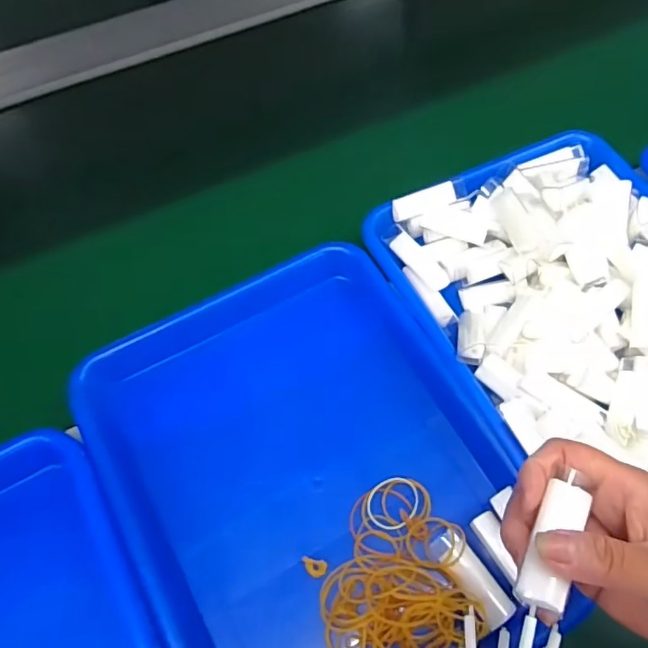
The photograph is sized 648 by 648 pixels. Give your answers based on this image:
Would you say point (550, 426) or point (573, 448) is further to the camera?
point (550, 426)

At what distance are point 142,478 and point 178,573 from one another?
0.073m

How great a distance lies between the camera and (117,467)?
0.377 metres

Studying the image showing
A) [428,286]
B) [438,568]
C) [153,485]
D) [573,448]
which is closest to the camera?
[573,448]

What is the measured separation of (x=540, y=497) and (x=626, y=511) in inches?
1.49

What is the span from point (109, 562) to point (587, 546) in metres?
0.285

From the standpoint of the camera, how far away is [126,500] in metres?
0.362

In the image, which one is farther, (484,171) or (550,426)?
(484,171)

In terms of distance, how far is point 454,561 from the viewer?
0.318 m

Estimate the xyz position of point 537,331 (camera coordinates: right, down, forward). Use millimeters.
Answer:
(162, 6, 384)

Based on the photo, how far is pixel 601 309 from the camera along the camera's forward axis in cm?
39.1

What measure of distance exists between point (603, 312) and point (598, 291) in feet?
0.059

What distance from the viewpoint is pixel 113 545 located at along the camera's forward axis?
0.339 metres

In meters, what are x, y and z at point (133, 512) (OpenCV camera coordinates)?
(-0.124, 0.126, 0.357)

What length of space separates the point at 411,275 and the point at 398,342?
0.057m

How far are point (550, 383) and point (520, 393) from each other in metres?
0.022

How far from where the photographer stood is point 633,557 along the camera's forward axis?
0.190 m

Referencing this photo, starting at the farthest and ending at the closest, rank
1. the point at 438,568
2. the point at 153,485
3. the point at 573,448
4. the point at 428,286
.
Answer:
the point at 428,286 → the point at 153,485 → the point at 438,568 → the point at 573,448

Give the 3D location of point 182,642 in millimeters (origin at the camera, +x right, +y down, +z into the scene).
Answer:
(-85, 195, 314)

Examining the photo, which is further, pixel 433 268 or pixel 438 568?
pixel 433 268

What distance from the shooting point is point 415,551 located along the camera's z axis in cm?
33.6

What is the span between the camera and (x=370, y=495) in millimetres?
359

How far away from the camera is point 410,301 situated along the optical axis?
0.422 m
